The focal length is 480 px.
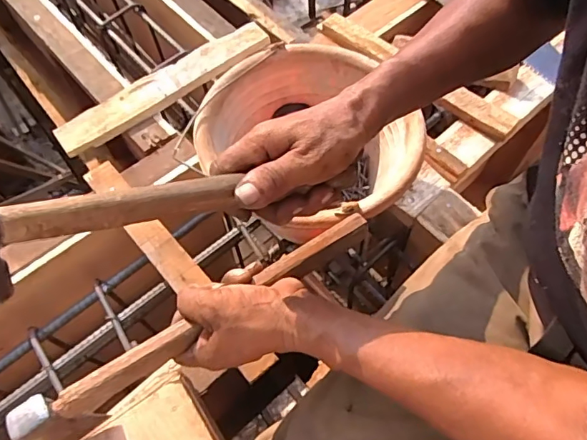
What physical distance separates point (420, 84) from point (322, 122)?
0.106 m

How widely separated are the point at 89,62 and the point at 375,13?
0.468 m

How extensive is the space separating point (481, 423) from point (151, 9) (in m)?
0.885

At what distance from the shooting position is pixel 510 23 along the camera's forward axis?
15.88 inches

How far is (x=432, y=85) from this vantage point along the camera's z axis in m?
0.414

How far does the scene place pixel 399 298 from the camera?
0.480 m

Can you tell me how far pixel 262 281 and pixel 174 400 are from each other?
0.493 feet

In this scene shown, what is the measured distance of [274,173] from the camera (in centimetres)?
34.4

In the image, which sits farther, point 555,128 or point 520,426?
point 555,128

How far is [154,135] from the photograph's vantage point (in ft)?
2.274

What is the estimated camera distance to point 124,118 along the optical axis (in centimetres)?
69.3

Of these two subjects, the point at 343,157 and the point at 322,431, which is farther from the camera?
the point at 322,431

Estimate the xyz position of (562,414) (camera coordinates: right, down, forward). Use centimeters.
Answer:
(17.3, 12.5, 30.7)

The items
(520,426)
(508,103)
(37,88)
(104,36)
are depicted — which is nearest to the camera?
(520,426)

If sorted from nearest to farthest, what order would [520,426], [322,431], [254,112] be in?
[520,426]
[322,431]
[254,112]

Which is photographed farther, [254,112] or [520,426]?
[254,112]

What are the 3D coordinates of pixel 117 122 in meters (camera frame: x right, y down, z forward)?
(-0.246, -0.138, 0.689)

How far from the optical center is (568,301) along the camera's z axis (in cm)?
35.5

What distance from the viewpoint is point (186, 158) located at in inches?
27.06

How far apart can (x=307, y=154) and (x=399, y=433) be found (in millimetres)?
253

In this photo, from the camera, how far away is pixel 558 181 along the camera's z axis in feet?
1.085

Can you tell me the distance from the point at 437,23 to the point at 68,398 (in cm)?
43.1

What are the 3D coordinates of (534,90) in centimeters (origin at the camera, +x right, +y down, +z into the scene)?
(36.3, -19.5, 71.0)
